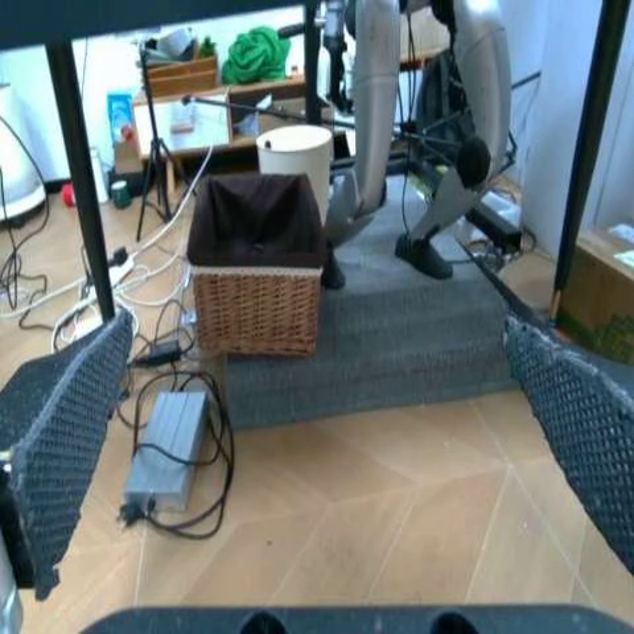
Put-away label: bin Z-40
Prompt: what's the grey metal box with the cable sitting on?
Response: It's on the wood-look floor.

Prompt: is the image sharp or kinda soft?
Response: It's a bit soft, with fine detail smeared, especially in the background.

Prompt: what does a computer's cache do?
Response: It keeps recently or often used data close by so it can be fetched faster.

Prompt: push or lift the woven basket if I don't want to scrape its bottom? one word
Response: Lift

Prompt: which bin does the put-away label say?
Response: The label says bin Z-40.

